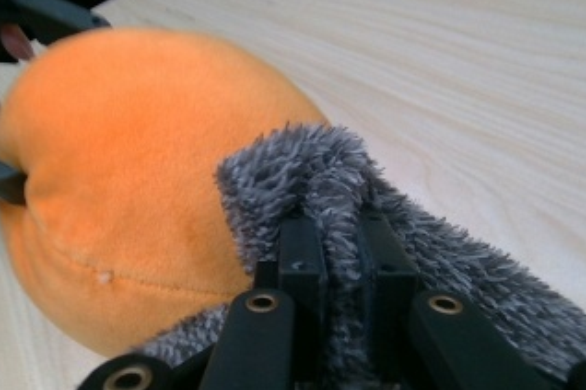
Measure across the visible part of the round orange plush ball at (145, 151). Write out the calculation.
True size ≈ 10.4 cm
Endpoints: (63, 329), (200, 35)
Apparent size = √((200 - 63)² + (329 - 35)²) = 324 px
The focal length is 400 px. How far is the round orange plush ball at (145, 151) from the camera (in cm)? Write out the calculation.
Distance from the camera = focal length · true size / apparent size = 400 · 10.4 / 324 = 12.8 cm
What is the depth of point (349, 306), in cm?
8.2
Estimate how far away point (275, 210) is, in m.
0.096
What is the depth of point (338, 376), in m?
0.077
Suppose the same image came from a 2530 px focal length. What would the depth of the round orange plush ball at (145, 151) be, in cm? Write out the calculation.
Distance from the camera = focal length · true size / apparent size = 2530 · 10.4 / 324 = 81.2 cm
